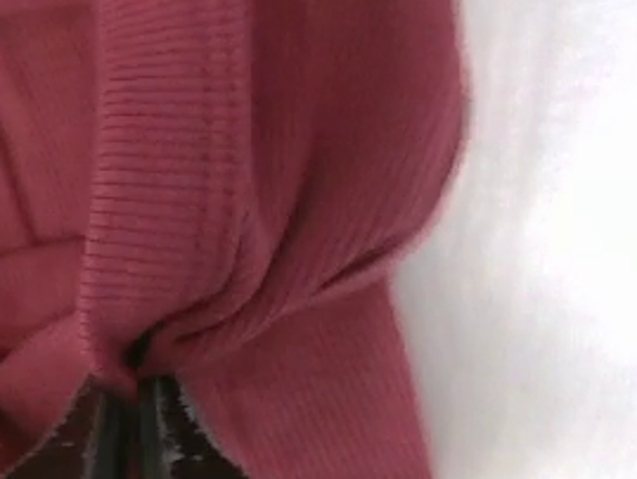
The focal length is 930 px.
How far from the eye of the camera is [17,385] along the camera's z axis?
0.170 meters

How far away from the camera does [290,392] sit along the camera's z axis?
5.87 inches

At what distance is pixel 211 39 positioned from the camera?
12.7cm

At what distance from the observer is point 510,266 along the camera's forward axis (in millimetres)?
169

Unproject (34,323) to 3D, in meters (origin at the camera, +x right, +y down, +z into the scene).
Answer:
(-0.054, 0.016, 0.171)

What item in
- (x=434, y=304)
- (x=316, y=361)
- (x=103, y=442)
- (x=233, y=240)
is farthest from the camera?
(x=434, y=304)

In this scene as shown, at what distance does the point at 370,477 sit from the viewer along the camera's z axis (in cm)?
15.5

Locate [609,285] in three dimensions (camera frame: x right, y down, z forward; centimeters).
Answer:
(4.8, 0.8, 16.7)

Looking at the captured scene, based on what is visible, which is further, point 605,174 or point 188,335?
point 605,174

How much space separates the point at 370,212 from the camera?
0.455 feet

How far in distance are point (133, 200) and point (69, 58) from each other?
46 millimetres

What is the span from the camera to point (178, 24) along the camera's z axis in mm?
126

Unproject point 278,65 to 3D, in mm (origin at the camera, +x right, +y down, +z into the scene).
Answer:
(-6, -26, 138)

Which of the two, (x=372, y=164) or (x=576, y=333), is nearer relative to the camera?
(x=372, y=164)

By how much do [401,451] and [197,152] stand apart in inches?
2.55

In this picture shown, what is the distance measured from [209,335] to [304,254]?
18mm

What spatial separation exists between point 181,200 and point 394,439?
0.195ft

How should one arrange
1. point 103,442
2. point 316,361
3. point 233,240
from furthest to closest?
point 316,361 → point 233,240 → point 103,442

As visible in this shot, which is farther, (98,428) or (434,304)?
(434,304)

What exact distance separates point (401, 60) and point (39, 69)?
0.206 feet

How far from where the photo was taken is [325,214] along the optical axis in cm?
13.8

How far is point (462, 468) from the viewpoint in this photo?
0.180m
